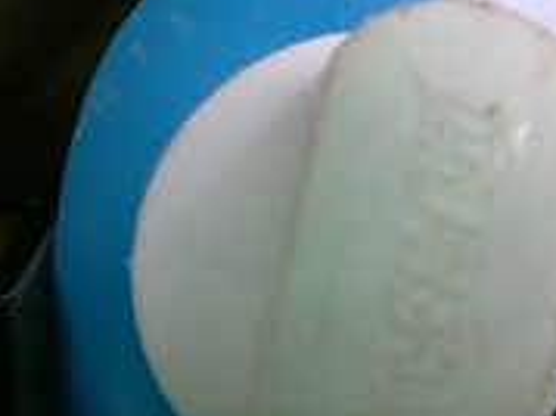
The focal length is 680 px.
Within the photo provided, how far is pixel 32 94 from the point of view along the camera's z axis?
23.3cm

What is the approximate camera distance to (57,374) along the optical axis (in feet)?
0.284

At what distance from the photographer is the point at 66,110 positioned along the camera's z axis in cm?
23.8

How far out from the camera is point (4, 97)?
0.685ft

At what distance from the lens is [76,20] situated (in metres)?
0.209

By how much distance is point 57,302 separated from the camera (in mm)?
85
